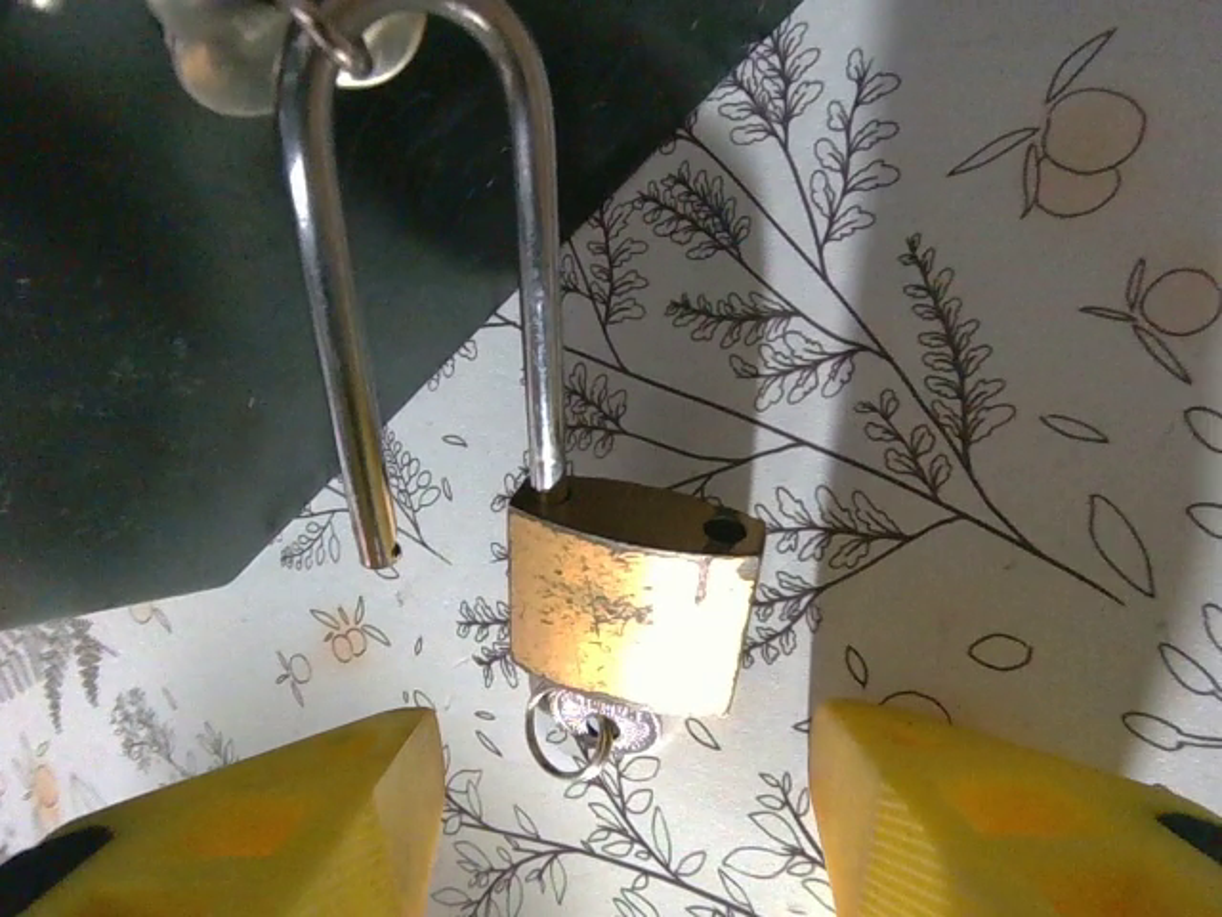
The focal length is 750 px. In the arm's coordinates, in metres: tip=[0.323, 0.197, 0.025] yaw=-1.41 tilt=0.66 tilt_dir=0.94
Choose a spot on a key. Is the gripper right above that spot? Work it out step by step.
Key: at (608, 725)
Where the gripper would land: (669, 711)
Offset right in the image ~ -0.010 m
Offset up in the image ~ -0.003 m
Image right, in the arm's axes = (cos(yaw), sin(yaw)) = (cos(-1.41), sin(-1.41)) = (0.160, -0.987)
Image up, in the arm's axes = (-sin(yaw), cos(yaw)) = (0.987, 0.160)
Move = offset right * image right + offset up * image up = -0.010 * (0.160, -0.987) + (-0.003) * (0.987, 0.160) = (-0.005, 0.009) m
Goal = tip + move = (0.323, 0.197) + (-0.005, 0.009) = (0.318, 0.206) m
Length of the move = sqrt((-0.005)**2 + 0.009**2) = 0.010 m
Lined up (within 0.02 m)? 0.010 < 0.02, so yes
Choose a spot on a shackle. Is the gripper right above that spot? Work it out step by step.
Shackle: at (545, 249)
Where the gripper would land: (669, 711)
Offset right in the image ~ 0.002 m
Offset up in the image ~ 0.057 m
Image right, in the arm's axes = (cos(yaw), sin(yaw)) = (cos(-1.41), sin(-1.41)) = (0.160, -0.987)
Image up, in the arm's axes = (-sin(yaw), cos(yaw)) = (0.987, 0.160)
Move = offset right * image right + offset up * image up = 0.002 * (0.160, -0.987) + 0.057 * (0.987, 0.160) = (0.057, 0.007) m
Goal = tip + move = (0.323, 0.197) + (0.057, 0.007) = (0.380, 0.204) m
Length of the move = sqrt(0.057**2 + 0.007**2) = 0.057 m
Lined up (within 0.02 m)? 0.057 >= 0.02, so no
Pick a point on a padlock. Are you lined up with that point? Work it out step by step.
Padlock: at (632, 612)
Where the gripper would land: (669, 711)
Offset right in the image ~ 0.005 m, after correcting for the viewing angle (in raw pixels, the point is left of the landing spot)
Offset up in the image ~ 0.018 m
Image right, in the arm's axes = (cos(yaw), sin(yaw)) = (cos(-1.41), sin(-1.41)) = (0.160, -0.987)
Image up, in the arm's axes = (-sin(yaw), cos(yaw)) = (0.987, 0.160)
Move = offset right * image right + offset up * image up = 0.005 * (0.160, -0.987) + 0.018 * (0.987, 0.160) = (0.019, -0.002) m
Goal = tip + move = (0.323, 0.197) + (0.019, -0.002) = (0.342, 0.195) m
Length of the move = sqrt(0.019**2 + (-0.002)**2) = 0.019 m
Lined up (within 0.02 m)? 0.019 < 0.02, so yes
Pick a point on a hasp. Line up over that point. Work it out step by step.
Hasp: at (285, 48)
Where the gripper would land: (669, 711)
Offset right in the image ~ -0.004 m
Offset up in the image ~ 0.068 m
Image right, in the arm's axes = (cos(yaw), sin(yaw)) = (cos(-1.41), sin(-1.41)) = (0.160, -0.987)
Image up, in the arm's axes = (-sin(yaw), cos(yaw)) = (0.987, 0.160)
Move = offset right * image right + offset up * image up = -0.004 * (0.160, -0.987) + 0.068 * (0.987, 0.160) = (0.066, 0.015) m
Goal = tip + move = (0.323, 0.197) + (0.066, 0.015) = (0.389, 0.212) m
Length of the move = sqrt(0.066**2 + 0.015**2) = 0.068 m
Already lined up (within 0.02 m)? 0.068 >= 0.02, so no
